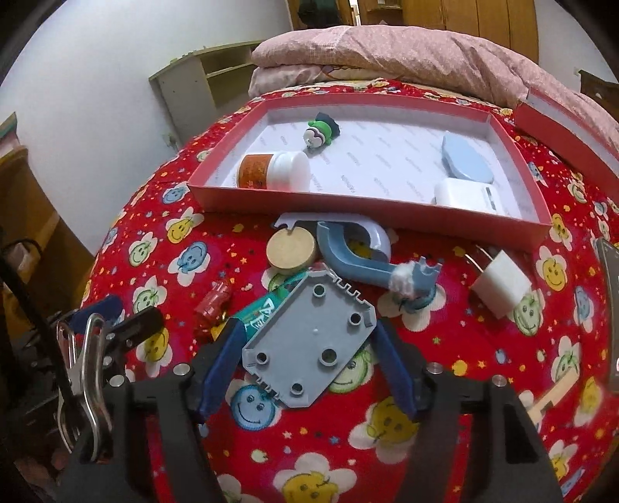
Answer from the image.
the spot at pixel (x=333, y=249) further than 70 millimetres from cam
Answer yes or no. yes
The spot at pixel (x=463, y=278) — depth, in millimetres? Somewhere near 124 millimetres.
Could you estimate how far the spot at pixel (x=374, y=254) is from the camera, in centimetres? 12.6 centimetres, roughly.
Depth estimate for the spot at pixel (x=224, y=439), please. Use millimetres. That's 99 millimetres.
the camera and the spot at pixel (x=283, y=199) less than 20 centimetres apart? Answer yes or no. yes
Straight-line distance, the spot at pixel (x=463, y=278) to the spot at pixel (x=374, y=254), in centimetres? That's roughly 6.1 centimetres.
